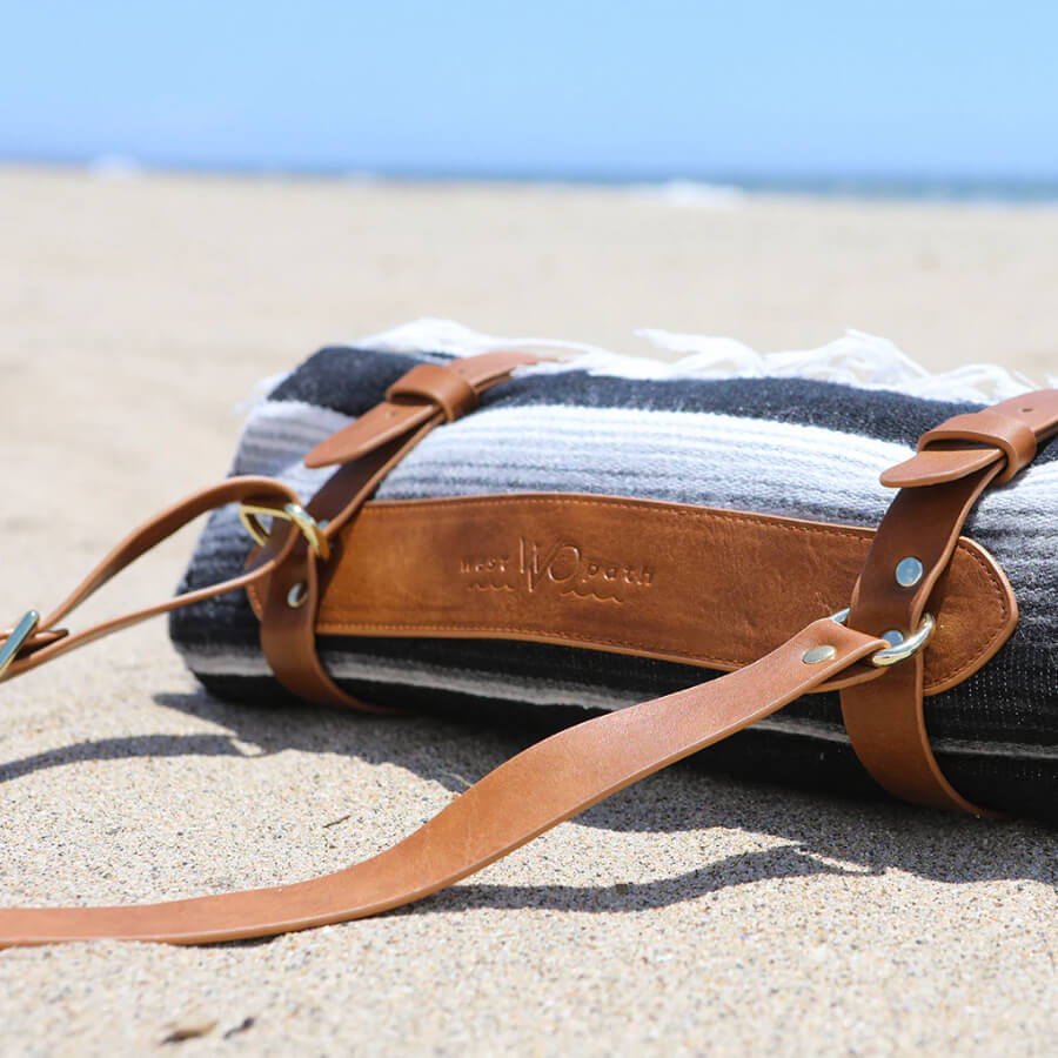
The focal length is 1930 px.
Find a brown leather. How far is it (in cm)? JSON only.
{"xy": [627, 582], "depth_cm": 61.2}
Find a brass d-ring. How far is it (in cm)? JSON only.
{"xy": [899, 647], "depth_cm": 55.6}
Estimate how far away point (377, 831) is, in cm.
61.4
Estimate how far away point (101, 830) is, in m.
0.616
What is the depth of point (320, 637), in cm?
68.0
